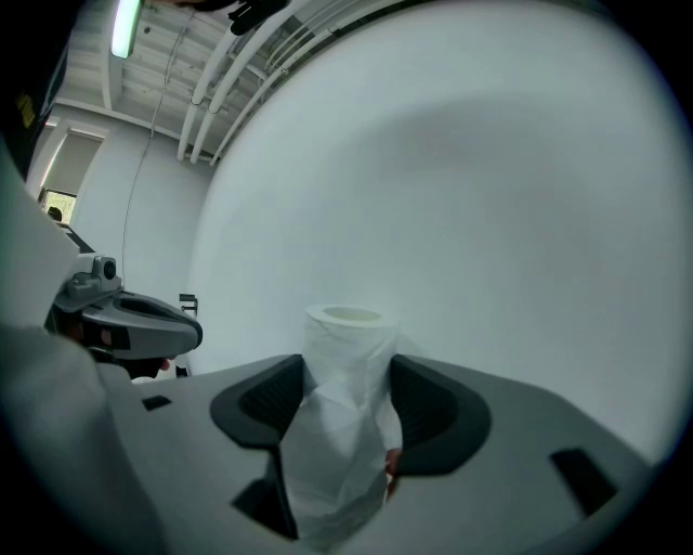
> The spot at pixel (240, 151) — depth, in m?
about 0.661 m
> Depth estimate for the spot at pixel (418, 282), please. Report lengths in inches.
about 4.8 in
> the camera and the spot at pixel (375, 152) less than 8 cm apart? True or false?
false
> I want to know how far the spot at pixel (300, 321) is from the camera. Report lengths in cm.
about 19.4 cm
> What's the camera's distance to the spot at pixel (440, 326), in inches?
about 4.3 in
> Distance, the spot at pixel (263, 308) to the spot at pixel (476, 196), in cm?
about 30.5 cm
